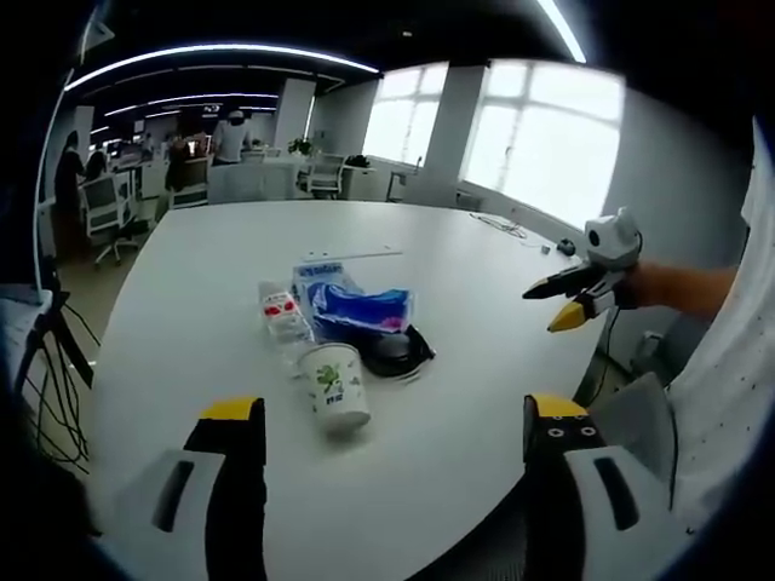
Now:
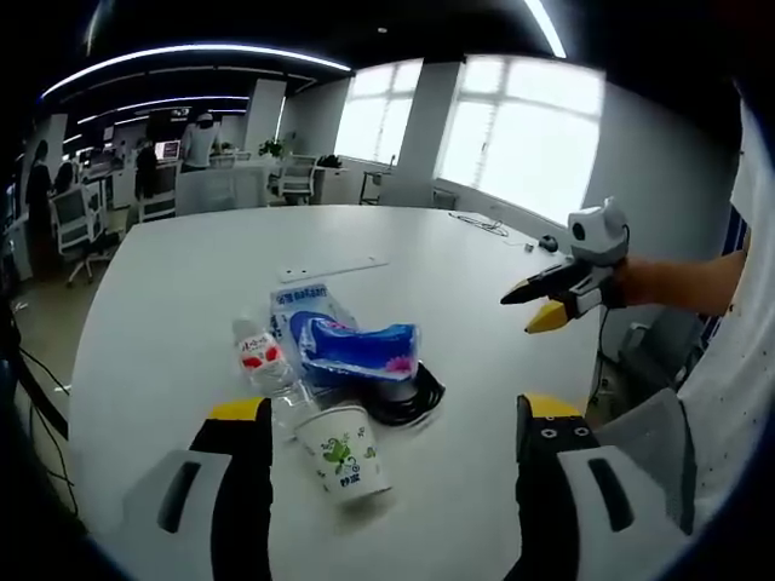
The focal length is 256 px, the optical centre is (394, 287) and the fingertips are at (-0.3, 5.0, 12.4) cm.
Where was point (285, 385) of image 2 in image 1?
[299, 335]
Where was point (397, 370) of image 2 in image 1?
[390, 326]
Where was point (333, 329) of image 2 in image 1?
[342, 293]
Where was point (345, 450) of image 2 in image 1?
[335, 375]
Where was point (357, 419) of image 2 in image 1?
[349, 354]
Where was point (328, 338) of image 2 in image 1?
[337, 299]
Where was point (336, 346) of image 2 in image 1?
[343, 306]
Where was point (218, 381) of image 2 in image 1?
[240, 339]
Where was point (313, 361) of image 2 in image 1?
[322, 315]
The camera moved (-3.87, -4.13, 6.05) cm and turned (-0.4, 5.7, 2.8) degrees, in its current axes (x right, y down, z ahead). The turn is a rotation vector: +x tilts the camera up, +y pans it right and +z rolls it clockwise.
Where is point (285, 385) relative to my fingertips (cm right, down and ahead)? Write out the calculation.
Match in image 1: (299, 335)
Lens distortion: too large to triangulate
Depth ≈ 22.5 cm
Right of the camera ≈ -10.9 cm
Down from the camera ≈ 9.8 cm
From the fingertips = (right, down, depth) − fingertips = (-10.9, 9.8, 22.5) − (-0.3, 5.0, 12.4) = (-10.6, 4.8, 10.1) cm
Between the fingers? no
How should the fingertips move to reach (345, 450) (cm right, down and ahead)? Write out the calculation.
Match in image 1: (335, 375)
Lens distortion: too large to triangulate
Depth ≈ 17.2 cm
Right of the camera ≈ -3.9 cm
Down from the camera ≈ 13.1 cm
From the fingertips = (right, down, depth) − fingertips = (-3.9, 13.1, 17.2) − (-0.3, 5.0, 12.4) = (-3.6, 8.1, 4.8) cm
Between the fingers? no
